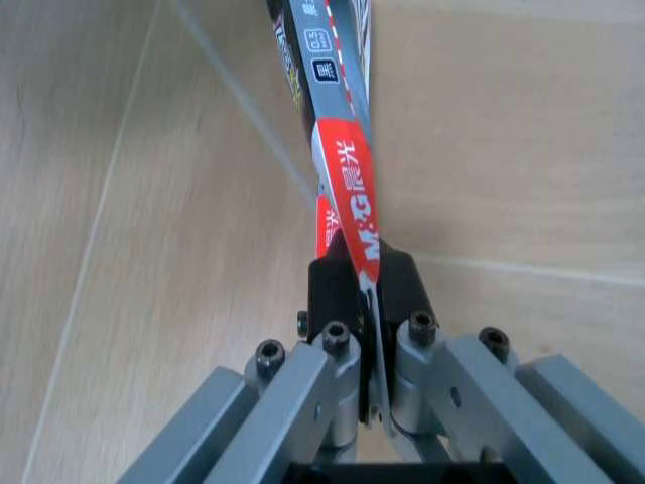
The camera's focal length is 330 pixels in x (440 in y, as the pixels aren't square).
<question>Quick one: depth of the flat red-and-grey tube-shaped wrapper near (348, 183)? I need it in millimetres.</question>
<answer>127 millimetres</answer>
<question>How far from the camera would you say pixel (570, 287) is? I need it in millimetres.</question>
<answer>173 millimetres</answer>
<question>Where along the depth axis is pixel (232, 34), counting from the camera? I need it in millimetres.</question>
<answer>223 millimetres</answer>
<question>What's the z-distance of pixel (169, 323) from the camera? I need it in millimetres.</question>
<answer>173 millimetres</answer>
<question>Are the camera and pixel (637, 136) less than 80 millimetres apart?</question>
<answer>no</answer>
